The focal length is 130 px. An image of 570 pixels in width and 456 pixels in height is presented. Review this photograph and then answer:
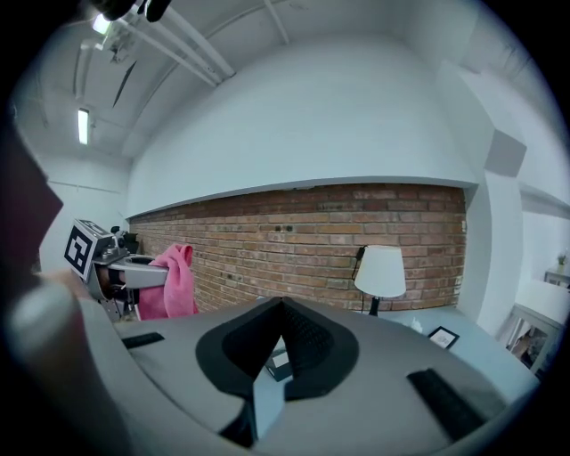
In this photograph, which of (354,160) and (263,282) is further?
(263,282)

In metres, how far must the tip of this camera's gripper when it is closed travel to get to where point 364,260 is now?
0.52

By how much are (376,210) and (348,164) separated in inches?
10.71

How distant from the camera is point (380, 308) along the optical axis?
0.55 metres

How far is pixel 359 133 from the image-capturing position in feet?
1.65

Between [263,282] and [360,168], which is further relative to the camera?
[263,282]

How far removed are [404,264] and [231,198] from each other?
1.14 metres

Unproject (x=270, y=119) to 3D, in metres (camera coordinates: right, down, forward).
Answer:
(-0.085, -0.640, 0.676)

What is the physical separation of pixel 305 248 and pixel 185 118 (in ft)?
6.38

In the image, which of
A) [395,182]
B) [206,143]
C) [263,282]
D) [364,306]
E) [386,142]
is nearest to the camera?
[386,142]

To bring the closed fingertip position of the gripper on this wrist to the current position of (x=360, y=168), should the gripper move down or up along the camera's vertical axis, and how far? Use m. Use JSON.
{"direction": "up", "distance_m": 0.302}

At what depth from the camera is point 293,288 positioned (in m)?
0.73

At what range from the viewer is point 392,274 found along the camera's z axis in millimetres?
388

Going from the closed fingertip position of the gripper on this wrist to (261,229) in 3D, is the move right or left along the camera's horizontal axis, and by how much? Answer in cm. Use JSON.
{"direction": "left", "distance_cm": 13.6}

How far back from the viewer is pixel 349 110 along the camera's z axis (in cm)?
51.7

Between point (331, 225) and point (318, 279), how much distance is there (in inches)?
11.63

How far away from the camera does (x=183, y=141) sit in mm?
1053

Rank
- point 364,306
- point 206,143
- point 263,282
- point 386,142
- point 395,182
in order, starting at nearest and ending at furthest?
point 386,142 < point 395,182 < point 364,306 < point 263,282 < point 206,143

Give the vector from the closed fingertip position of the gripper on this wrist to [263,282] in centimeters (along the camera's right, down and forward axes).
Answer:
(-12.7, 30.1, 69.2)

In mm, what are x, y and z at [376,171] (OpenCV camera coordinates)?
(389, -234, 480)

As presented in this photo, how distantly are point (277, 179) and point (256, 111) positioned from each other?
1.802 feet

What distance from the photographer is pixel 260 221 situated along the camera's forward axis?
0.82 meters

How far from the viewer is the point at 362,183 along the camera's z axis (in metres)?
0.62

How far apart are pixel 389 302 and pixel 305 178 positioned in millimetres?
764

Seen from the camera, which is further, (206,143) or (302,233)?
(206,143)

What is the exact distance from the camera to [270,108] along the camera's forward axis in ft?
2.23

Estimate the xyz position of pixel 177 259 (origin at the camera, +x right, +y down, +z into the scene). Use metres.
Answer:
(-0.159, 0.049, 0.166)
